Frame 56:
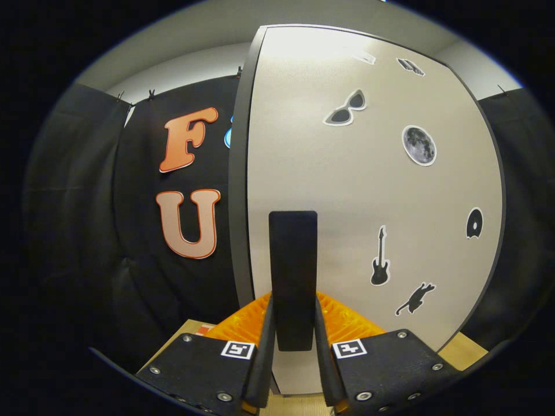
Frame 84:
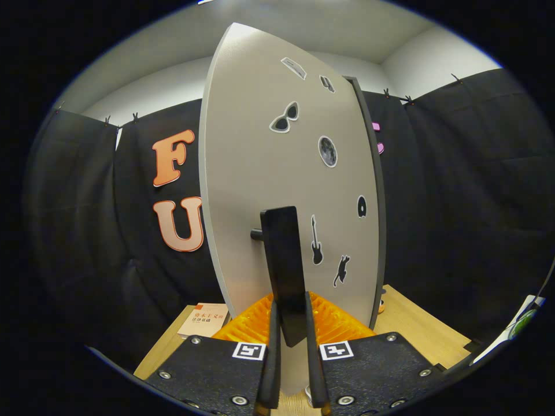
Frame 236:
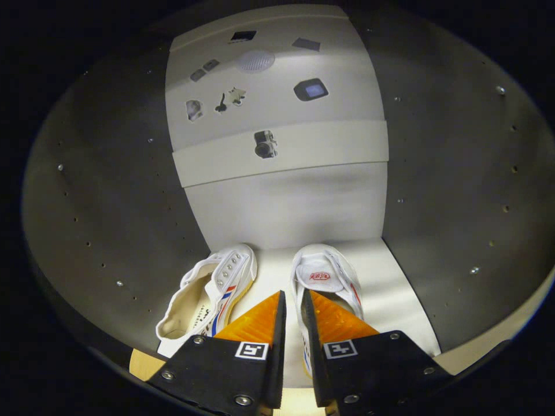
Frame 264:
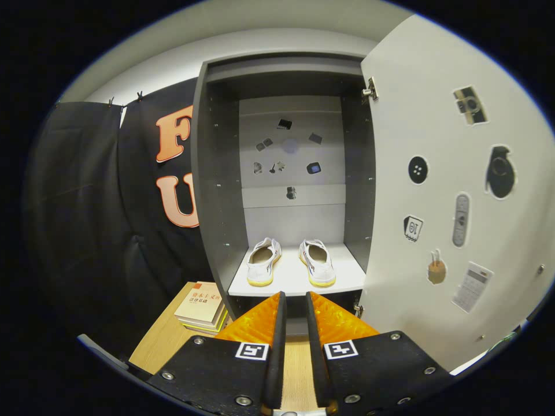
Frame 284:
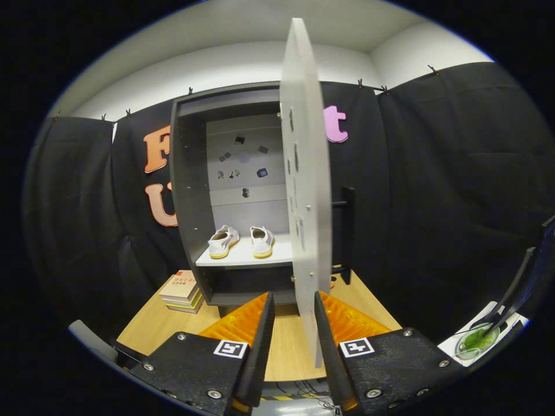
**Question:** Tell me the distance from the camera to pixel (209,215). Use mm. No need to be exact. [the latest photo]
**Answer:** Roughly 763 millimeters

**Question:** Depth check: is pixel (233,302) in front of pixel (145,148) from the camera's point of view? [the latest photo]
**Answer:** Yes

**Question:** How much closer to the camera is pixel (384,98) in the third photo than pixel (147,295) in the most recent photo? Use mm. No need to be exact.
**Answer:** 763 millimeters

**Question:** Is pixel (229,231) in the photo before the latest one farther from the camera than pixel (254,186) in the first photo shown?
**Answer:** Yes

